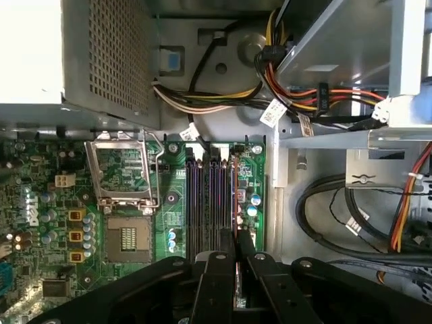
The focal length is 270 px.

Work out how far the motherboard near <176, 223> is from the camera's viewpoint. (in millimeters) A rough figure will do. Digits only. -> 235
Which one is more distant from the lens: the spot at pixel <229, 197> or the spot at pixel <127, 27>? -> spot at pixel <229, 197>
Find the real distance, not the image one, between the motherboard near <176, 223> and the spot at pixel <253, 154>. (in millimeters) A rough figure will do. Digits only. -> 91
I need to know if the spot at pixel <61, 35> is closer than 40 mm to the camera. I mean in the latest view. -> no
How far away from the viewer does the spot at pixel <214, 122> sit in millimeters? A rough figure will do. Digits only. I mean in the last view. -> 238
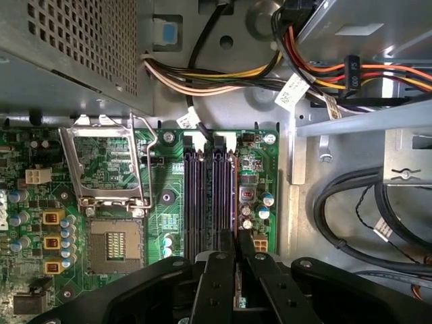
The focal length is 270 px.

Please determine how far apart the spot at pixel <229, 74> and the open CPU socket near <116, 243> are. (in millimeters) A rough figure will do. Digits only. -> 148
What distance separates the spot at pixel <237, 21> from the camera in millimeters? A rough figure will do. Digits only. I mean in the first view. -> 230
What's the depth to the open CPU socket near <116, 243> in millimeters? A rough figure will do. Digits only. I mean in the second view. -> 197
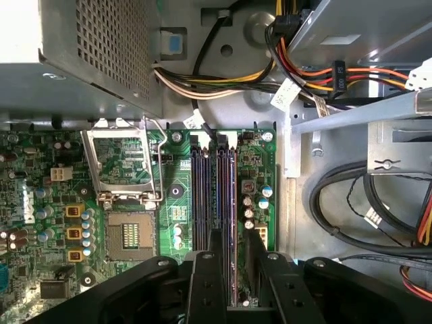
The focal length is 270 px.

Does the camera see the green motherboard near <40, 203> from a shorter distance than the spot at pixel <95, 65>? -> no
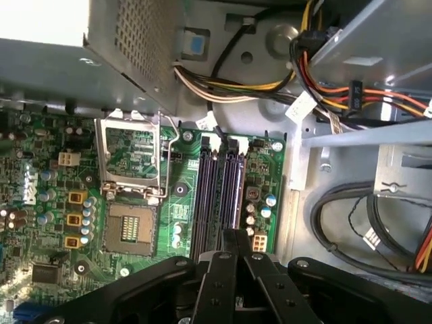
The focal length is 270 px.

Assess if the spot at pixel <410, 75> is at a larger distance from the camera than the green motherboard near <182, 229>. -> no
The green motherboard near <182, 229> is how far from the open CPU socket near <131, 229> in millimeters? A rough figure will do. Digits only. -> 42
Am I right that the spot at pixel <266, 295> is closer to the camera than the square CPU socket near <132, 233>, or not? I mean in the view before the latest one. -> yes
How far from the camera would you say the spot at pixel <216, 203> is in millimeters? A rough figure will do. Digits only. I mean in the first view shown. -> 228
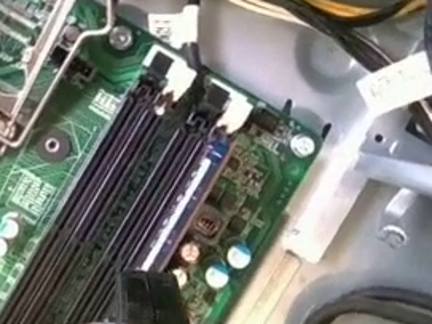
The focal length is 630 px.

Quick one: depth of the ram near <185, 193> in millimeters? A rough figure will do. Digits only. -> 201
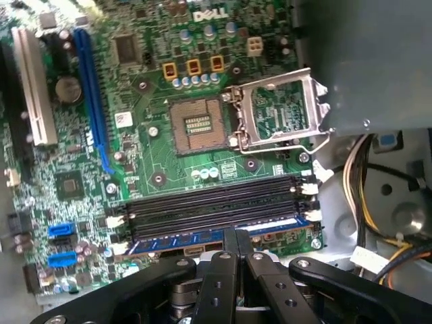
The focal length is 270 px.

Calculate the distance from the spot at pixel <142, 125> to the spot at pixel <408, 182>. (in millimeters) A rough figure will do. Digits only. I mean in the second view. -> 172
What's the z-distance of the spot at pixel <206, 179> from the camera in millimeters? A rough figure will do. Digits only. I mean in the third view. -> 210
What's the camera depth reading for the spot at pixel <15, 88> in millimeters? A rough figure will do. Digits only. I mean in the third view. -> 100
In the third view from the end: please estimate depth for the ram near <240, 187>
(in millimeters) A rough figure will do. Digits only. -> 204
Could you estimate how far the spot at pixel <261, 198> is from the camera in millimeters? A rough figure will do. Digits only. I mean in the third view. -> 210
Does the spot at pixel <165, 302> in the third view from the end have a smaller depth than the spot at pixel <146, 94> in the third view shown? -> yes
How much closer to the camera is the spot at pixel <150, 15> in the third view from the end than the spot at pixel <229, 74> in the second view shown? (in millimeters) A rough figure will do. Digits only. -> 61
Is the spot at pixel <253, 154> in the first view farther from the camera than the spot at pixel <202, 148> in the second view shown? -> yes
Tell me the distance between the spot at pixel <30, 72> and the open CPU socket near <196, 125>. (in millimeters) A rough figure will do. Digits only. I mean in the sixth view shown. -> 131
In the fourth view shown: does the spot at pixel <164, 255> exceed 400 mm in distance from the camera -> no
